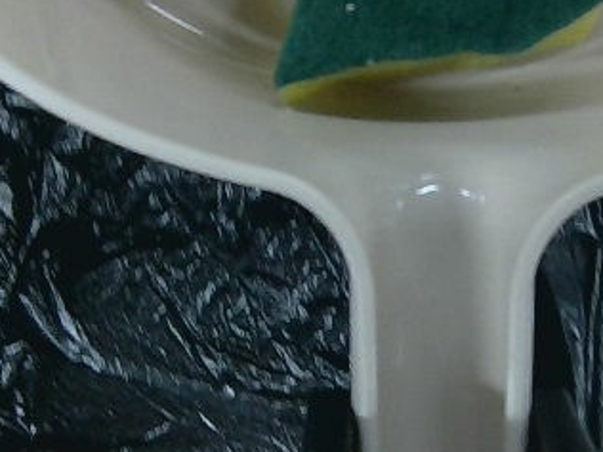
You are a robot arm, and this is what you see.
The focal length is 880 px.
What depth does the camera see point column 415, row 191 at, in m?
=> 0.152 metres.
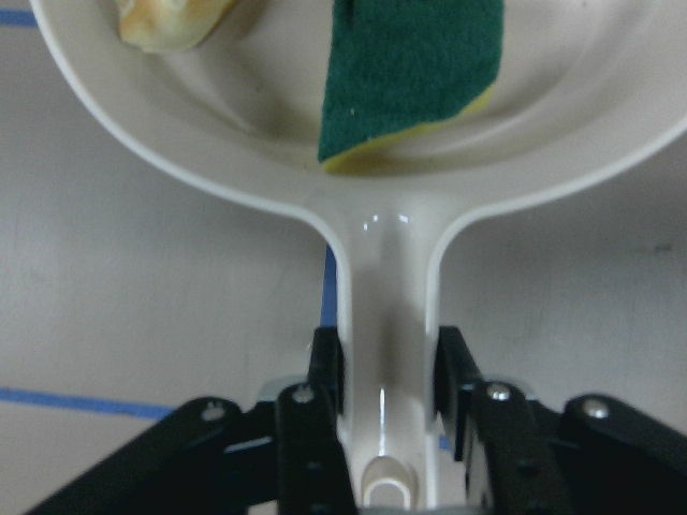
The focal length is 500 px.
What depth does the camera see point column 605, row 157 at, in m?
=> 0.143 metres.
